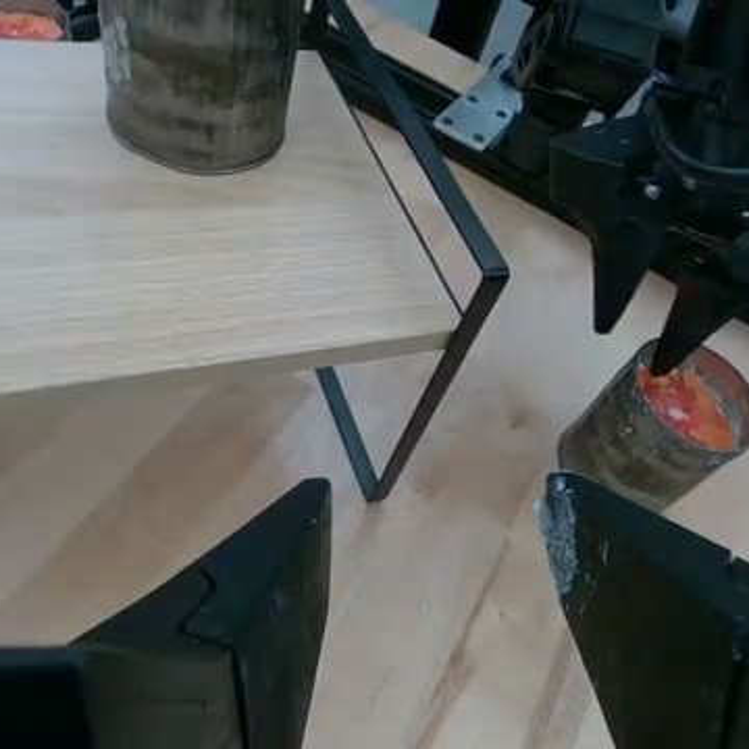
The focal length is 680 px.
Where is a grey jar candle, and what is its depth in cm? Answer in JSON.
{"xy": [196, 53], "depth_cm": 24.1}
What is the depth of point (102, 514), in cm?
33.4
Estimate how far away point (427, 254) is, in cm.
28.3
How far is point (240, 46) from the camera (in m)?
0.245
